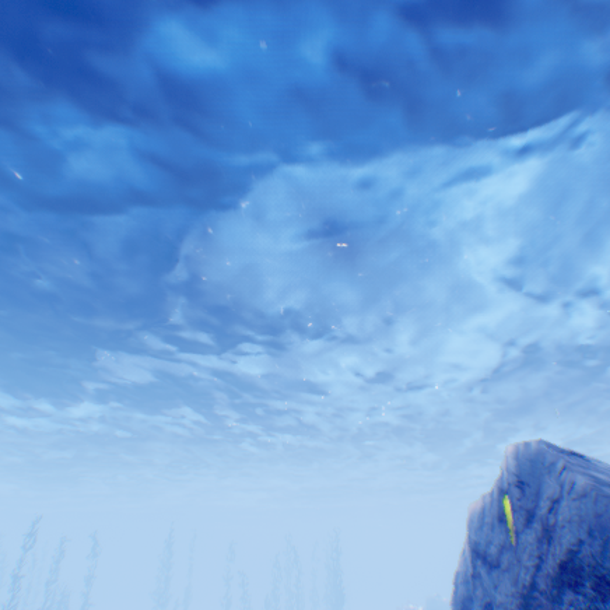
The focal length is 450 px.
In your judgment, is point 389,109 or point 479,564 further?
point 389,109

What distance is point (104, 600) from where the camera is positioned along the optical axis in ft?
236

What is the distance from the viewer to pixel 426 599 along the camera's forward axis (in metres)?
35.7

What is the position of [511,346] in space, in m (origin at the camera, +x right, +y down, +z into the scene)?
(7.73, 1.57, 17.00)

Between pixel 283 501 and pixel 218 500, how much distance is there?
843 centimetres

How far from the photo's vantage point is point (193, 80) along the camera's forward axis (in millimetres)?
7685

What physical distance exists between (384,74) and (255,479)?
41873 millimetres

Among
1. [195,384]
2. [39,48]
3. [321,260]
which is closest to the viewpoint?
[39,48]

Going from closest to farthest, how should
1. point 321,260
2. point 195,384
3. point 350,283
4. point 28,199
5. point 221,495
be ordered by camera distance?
point 28,199 → point 321,260 → point 350,283 → point 195,384 → point 221,495

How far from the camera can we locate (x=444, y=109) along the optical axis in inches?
324

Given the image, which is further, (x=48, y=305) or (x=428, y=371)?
(x=428, y=371)

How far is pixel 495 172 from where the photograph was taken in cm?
956

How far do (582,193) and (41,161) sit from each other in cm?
1165

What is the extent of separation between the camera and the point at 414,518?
257 feet

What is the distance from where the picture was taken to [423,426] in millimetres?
26611

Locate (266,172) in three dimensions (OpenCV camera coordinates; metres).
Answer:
(-0.82, -2.79, 9.50)

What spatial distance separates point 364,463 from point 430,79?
33.5 m

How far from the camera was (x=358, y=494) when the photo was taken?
172 feet

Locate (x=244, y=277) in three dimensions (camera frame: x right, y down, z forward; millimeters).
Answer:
(-1773, -778, 12931)

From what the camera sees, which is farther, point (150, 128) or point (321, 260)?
point (321, 260)

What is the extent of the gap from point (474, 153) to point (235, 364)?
12577mm

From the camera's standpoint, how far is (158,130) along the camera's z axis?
8.55 m

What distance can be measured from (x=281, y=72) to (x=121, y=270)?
7568mm
